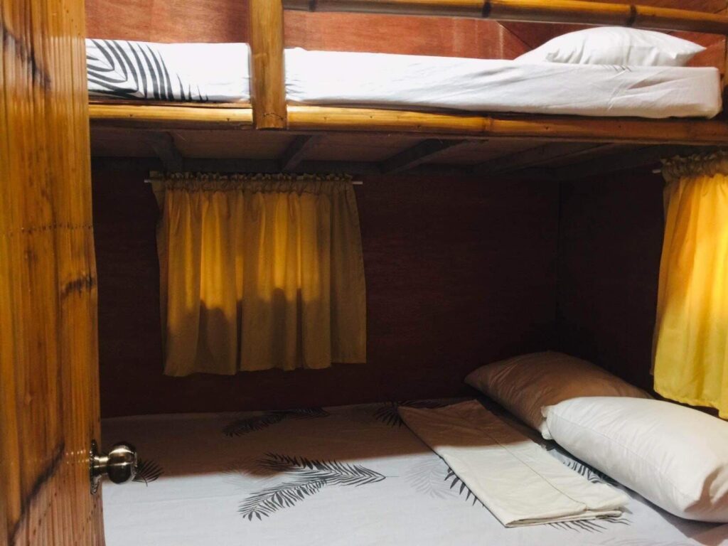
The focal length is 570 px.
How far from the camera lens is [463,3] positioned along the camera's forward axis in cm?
145

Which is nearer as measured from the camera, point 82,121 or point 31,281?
point 31,281

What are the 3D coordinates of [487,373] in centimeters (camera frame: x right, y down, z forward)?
(58, 48, 268)

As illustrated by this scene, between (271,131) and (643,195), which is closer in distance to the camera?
(271,131)

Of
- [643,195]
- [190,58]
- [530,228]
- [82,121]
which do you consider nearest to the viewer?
[82,121]

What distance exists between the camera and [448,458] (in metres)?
2.01

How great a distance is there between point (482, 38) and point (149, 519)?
242 cm

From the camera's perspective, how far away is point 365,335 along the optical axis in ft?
8.77

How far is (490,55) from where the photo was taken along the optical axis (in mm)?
2713

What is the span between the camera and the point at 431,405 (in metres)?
2.67

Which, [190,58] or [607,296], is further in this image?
[607,296]

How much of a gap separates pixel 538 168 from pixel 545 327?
2.72 feet

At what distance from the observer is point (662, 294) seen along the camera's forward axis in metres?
2.03

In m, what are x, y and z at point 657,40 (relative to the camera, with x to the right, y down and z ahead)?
(0.86, -0.68, 1.65)

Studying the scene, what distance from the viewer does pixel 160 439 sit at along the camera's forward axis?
228 cm

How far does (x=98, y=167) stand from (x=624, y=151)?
218 cm

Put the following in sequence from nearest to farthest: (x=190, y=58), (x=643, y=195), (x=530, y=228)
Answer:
(x=190, y=58) < (x=643, y=195) < (x=530, y=228)

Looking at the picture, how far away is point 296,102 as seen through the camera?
141cm

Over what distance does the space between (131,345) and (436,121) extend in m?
1.77

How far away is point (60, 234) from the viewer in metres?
0.68

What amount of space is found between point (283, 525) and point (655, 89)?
63.3 inches

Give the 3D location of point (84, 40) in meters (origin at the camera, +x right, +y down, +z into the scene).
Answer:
(-0.44, -0.36, 0.88)

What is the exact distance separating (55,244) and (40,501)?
277 millimetres
